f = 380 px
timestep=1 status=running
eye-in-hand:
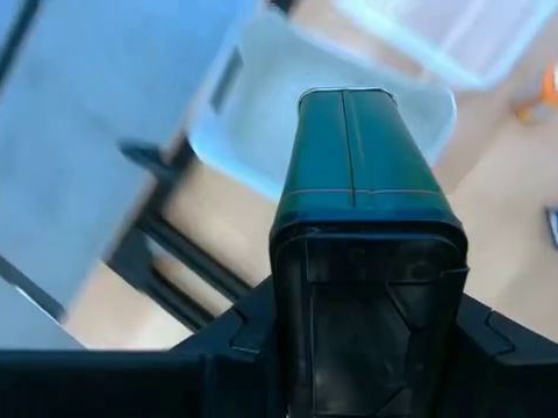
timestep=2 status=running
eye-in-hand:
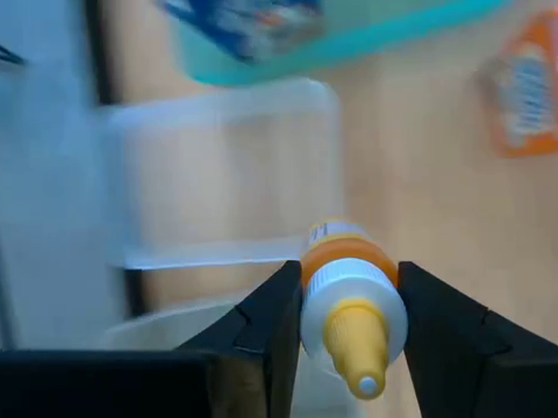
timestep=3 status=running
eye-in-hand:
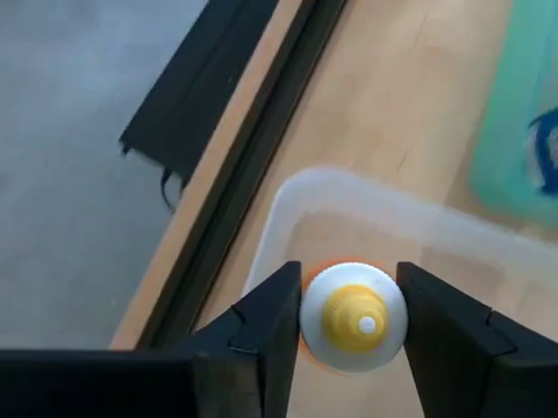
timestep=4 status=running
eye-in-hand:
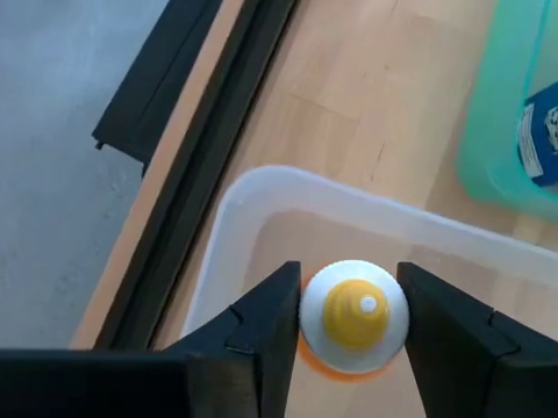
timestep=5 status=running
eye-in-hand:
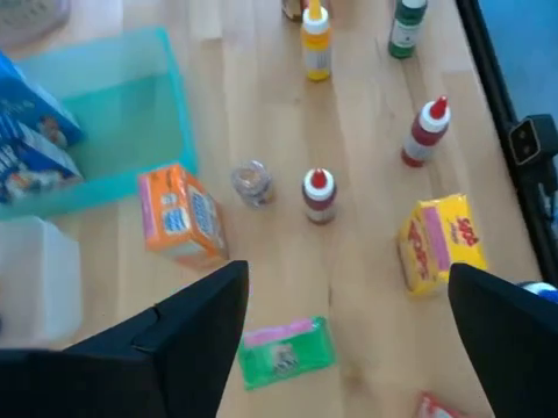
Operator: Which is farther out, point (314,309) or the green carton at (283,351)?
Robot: point (314,309)
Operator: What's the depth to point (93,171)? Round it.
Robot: 49cm
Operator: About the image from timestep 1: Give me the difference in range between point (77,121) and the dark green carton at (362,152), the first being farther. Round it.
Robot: 137cm
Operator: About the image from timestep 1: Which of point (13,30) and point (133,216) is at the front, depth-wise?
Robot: point (133,216)
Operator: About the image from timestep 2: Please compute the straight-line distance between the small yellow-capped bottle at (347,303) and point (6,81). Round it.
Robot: 175cm
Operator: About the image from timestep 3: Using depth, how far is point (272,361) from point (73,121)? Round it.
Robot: 124cm
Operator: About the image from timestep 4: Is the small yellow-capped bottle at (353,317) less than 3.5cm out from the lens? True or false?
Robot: false
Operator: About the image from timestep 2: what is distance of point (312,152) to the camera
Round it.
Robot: 33cm
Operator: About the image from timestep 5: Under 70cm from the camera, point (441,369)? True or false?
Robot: true
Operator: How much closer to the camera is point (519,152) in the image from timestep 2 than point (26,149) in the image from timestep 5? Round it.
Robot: 16cm
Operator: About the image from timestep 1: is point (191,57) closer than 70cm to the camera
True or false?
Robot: false
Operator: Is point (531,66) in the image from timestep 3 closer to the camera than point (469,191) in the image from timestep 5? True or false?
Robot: true
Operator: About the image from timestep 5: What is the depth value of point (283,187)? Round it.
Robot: 45cm
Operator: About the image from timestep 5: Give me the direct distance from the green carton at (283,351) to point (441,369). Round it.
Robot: 20cm
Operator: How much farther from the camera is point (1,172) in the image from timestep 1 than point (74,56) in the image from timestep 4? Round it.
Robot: 46cm
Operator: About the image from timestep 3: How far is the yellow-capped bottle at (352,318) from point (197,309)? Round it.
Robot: 13cm
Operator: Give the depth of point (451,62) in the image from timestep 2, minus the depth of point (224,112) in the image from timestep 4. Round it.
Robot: 11cm
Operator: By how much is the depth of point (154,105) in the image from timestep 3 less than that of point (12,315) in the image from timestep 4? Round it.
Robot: 45cm
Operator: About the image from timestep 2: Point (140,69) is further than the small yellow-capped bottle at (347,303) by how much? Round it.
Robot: 27cm
